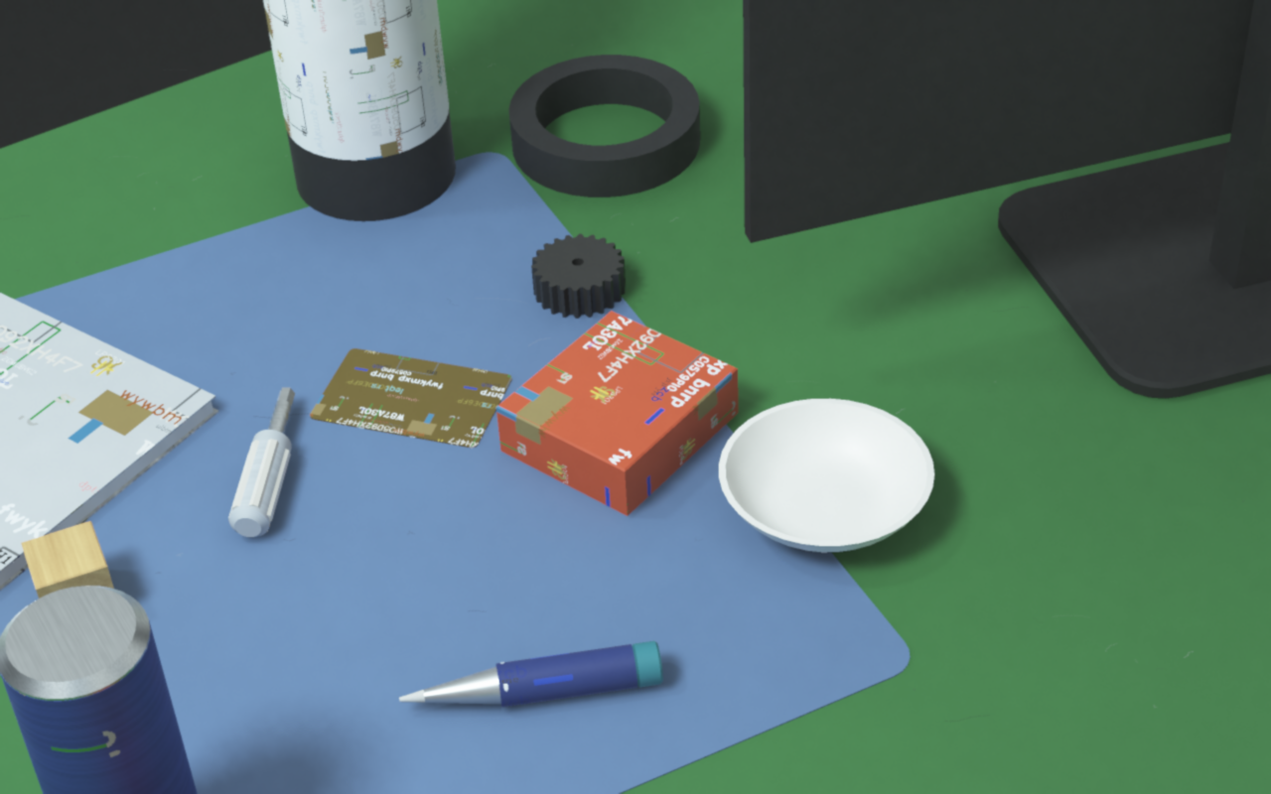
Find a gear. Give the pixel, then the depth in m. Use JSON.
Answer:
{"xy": [578, 276], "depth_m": 1.070}

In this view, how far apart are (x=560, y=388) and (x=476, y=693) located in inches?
6.81

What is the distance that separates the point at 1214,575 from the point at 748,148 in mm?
276

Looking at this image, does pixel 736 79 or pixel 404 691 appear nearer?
pixel 404 691

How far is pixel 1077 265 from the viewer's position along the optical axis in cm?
107.5

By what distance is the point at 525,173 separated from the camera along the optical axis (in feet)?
3.84

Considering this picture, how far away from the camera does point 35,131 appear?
278.4 cm

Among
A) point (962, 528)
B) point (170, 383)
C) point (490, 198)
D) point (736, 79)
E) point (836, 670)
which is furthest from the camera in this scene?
point (736, 79)

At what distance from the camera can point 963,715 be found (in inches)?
34.32

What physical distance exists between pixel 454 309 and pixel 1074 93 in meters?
0.33

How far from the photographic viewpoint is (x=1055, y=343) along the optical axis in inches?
41.15

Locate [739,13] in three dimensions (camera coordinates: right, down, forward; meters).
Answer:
(0.063, -0.232, 1.288)

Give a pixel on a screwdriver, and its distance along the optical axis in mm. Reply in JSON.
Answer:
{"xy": [263, 473], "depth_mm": 968}

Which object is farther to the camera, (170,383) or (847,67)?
(170,383)

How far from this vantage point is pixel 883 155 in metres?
0.97

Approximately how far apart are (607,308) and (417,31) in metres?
0.17

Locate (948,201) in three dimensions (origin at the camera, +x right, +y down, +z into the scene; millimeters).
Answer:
(167, -104, 1136)

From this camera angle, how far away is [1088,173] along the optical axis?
115.1 centimetres

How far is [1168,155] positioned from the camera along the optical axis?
1160mm
